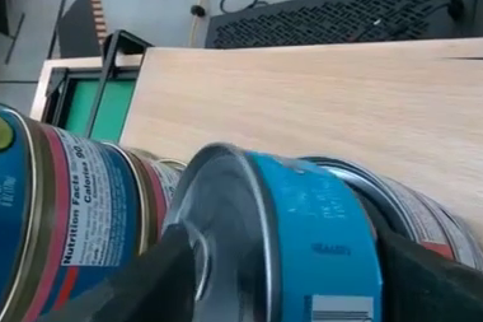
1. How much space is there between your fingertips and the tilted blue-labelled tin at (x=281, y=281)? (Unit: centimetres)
2.6cm
